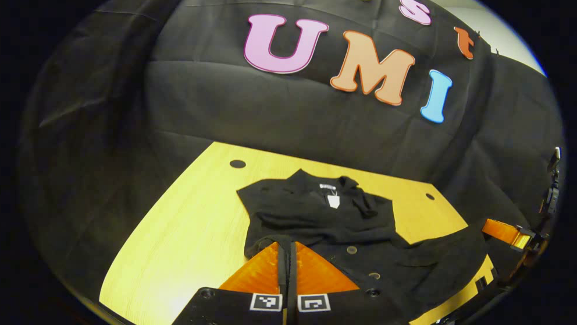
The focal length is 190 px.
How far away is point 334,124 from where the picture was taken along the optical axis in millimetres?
714

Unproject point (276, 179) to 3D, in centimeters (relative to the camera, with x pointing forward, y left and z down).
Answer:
(51.1, 3.3, 5.4)

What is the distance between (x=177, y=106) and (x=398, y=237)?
922 millimetres

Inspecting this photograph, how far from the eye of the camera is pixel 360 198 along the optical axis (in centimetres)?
46.3

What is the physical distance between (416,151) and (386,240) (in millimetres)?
620

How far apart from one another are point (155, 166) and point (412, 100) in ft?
4.246

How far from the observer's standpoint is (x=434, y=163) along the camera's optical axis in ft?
2.321

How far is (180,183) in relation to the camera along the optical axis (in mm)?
416

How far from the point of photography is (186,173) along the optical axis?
0.470 m

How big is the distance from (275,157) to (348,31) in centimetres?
64.1

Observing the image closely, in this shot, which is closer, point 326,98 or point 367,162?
point 326,98

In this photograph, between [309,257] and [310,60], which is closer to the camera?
[309,257]

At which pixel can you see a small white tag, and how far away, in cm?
(332, 200), 47.7 cm

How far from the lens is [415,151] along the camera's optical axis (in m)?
0.740

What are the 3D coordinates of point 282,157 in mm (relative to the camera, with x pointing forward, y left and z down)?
(713, 24, -22)

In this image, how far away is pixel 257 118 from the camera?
0.697 meters

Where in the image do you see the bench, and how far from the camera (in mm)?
(191, 232), 290 mm

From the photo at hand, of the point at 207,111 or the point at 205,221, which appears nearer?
the point at 205,221

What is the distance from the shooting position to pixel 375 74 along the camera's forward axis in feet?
1.947
